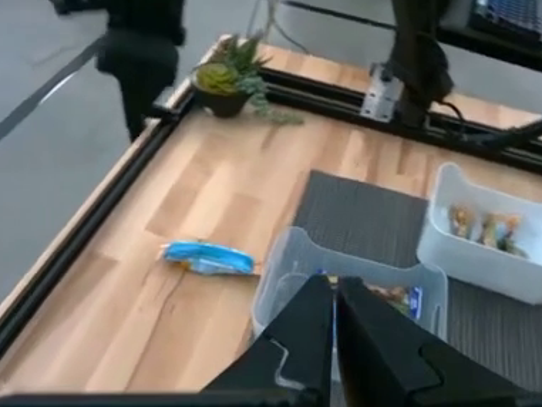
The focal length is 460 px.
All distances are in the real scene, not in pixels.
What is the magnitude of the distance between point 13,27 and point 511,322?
9.090 ft

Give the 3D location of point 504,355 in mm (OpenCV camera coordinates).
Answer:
(277, 180, 527)

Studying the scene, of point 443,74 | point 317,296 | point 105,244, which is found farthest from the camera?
point 443,74

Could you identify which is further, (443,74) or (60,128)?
(60,128)

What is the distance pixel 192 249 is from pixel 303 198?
18.8 centimetres

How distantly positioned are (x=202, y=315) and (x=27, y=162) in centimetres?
160.6

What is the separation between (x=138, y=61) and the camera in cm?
36.6

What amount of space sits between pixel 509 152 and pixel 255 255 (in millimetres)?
476

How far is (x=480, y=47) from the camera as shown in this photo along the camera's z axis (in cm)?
95.6

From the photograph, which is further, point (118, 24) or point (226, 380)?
point (118, 24)

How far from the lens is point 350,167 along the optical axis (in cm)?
72.6

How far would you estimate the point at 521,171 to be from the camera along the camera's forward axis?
0.752 m

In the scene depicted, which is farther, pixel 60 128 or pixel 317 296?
pixel 60 128

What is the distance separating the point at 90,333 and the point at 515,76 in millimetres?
2521

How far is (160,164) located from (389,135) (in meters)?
0.383

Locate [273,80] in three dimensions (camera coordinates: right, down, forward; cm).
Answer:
(0.6, -22.3, 84.2)

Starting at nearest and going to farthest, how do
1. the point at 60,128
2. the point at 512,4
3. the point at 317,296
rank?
the point at 317,296, the point at 512,4, the point at 60,128

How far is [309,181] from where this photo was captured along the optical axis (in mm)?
699

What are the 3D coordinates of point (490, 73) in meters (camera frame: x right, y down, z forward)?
(1.152, -0.684, 2.377)

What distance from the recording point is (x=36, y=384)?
47.4 centimetres

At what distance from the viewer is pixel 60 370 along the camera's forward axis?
485 millimetres

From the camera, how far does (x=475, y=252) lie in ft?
1.787

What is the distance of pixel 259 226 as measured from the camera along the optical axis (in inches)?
24.95
